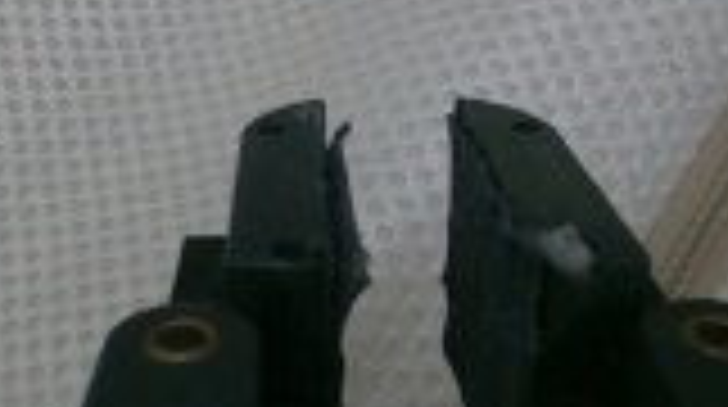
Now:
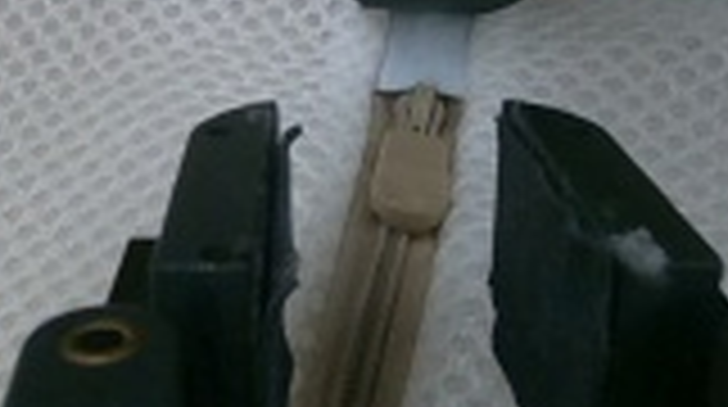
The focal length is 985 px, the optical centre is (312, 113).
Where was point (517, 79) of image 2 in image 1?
out of view
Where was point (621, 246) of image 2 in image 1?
on the gripper
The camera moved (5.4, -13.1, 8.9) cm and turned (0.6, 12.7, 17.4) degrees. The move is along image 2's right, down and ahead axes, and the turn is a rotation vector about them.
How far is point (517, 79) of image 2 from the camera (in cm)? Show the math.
Same point in image 1: out of view, so can't triangulate
Depth by eye ≈ 14.1 cm
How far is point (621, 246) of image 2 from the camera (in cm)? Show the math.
Same point in image 1: it moves with the camera, so can't triangulate
Depth by eye ≈ 7.1 cm
